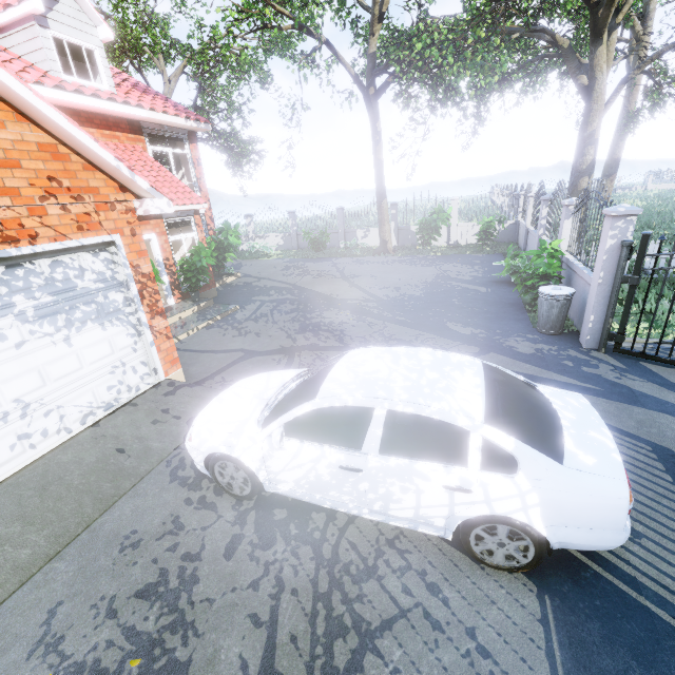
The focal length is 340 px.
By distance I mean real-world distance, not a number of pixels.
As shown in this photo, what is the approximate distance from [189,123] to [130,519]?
14.3 m

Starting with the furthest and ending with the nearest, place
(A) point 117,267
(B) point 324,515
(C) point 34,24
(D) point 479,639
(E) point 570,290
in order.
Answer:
(C) point 34,24 > (E) point 570,290 > (A) point 117,267 > (B) point 324,515 > (D) point 479,639

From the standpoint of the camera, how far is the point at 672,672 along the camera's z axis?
228 cm

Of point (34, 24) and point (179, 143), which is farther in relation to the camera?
point (179, 143)

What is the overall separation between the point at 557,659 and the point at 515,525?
2.77 feet

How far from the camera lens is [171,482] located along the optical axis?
4258 millimetres

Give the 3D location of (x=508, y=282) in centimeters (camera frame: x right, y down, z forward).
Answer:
(579, -187, 1140)

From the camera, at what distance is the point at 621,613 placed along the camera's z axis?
2.61 metres

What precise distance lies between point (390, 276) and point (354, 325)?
5.42 m

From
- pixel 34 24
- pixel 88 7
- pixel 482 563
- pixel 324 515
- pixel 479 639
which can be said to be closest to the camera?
pixel 479 639

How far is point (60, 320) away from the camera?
462 centimetres

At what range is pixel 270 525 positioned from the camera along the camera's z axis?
3570 millimetres

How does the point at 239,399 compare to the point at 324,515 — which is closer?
the point at 324,515

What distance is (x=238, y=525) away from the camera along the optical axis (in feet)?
11.8

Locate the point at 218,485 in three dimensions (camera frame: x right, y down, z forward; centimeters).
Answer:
(-138, 172, 392)

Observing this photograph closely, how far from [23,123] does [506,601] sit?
23.2 feet

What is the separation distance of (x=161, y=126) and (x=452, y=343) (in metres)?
13.2

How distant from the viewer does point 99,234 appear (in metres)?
4.93

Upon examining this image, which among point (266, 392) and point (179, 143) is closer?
point (266, 392)

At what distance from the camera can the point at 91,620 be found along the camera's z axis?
2.87 metres

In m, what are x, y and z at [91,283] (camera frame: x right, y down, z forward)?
(-3.63, -0.80, 4.97)

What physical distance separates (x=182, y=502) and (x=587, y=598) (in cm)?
402

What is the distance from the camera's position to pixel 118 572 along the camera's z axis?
128 inches
